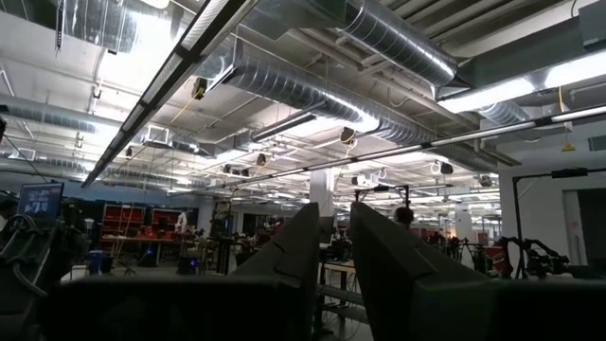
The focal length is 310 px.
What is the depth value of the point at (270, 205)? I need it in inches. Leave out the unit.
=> 222.0
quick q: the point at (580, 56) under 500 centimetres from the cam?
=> yes
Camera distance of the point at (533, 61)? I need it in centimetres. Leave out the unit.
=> 250.1
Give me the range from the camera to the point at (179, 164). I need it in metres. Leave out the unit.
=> 5.571
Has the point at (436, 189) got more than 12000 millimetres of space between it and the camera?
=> no
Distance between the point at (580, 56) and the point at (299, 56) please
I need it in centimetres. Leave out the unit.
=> 232.9
